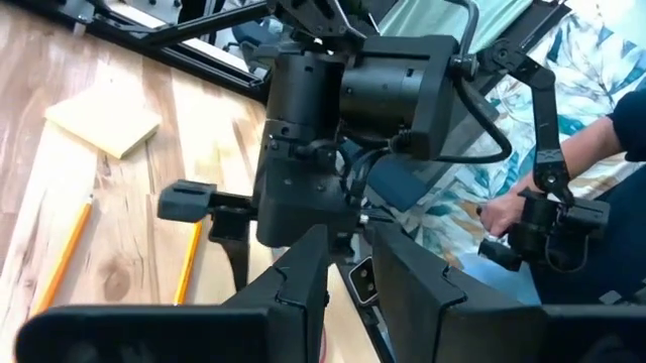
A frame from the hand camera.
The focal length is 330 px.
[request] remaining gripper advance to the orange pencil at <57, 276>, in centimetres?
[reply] 9.4
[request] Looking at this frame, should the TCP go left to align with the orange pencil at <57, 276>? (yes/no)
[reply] yes
